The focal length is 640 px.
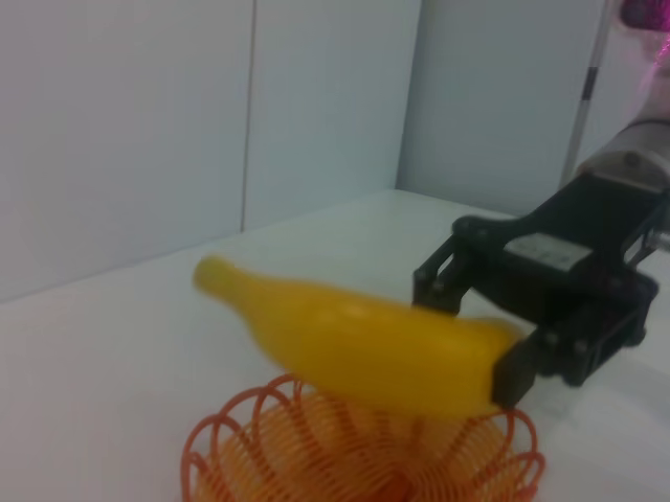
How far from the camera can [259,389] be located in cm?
30.9

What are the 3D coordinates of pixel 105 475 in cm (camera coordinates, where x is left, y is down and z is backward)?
(11.1, 11.1, -32.2)

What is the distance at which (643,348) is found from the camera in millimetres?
538

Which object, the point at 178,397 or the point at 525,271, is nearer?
the point at 525,271

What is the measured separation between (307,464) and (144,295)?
0.274 meters

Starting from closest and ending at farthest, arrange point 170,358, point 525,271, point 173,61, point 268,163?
1. point 525,271
2. point 170,358
3. point 173,61
4. point 268,163

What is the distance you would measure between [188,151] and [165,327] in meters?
0.210

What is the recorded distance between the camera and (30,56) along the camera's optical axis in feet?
1.517

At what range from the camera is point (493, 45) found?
941 millimetres

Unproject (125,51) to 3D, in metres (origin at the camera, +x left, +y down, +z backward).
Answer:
(0.167, -0.167, -0.529)

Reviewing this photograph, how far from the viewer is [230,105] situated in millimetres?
656

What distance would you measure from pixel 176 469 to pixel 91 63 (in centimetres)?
33.1

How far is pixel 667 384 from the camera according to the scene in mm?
482

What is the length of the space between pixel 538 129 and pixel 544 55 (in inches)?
3.99

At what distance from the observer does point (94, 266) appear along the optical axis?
1.841 feet

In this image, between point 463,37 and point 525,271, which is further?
point 463,37

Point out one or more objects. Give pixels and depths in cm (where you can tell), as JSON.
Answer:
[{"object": "basket", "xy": [344, 451], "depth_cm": 32.7}, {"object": "banana", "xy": [365, 351]}]

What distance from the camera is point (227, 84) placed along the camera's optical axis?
0.644m
